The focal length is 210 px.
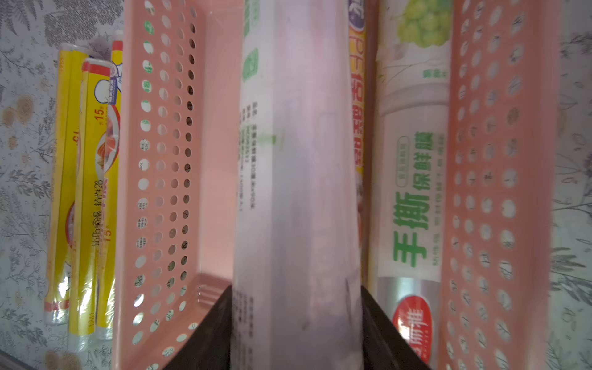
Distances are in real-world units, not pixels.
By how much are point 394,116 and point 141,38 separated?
0.206 m

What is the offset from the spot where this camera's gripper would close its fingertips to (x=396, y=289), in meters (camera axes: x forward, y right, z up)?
(0.053, 0.074, -0.021)

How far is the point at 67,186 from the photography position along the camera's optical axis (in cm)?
24.2

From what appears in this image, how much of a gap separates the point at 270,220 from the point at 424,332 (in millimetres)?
152

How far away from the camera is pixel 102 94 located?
23.4cm

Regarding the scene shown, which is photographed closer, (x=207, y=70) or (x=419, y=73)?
(x=419, y=73)

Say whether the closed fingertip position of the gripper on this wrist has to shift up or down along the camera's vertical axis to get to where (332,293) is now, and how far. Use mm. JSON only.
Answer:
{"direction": "up", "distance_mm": 17}

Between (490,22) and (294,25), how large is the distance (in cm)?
13.4

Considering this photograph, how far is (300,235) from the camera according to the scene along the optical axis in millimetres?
68

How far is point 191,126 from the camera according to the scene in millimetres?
224

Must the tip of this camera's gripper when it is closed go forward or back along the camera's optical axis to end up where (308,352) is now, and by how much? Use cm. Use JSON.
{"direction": "back", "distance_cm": 3.3}

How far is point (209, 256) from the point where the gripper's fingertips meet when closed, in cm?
16.9

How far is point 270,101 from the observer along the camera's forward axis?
76 millimetres

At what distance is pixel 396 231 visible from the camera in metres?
0.148

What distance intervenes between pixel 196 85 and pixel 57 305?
0.943 ft

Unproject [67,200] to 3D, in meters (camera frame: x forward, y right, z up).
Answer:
(0.242, -0.262, -0.021)

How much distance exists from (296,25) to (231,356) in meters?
0.112

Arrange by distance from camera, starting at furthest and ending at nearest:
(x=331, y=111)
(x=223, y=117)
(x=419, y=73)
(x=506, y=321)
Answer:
1. (x=223, y=117)
2. (x=419, y=73)
3. (x=506, y=321)
4. (x=331, y=111)

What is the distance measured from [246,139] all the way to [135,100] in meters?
0.146

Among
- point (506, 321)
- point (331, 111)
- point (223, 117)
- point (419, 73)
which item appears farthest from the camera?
point (223, 117)

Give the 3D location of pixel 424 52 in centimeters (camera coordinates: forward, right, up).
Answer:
(14.0, 8.9, 8.2)

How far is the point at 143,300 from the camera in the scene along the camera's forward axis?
17.7 centimetres

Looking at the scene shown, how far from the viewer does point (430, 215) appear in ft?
0.464

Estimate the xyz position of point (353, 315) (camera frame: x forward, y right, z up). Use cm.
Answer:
(7.0, 2.1, -4.2)

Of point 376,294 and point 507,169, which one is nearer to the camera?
point 507,169

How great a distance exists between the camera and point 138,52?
16.6cm

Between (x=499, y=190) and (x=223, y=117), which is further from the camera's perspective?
(x=223, y=117)
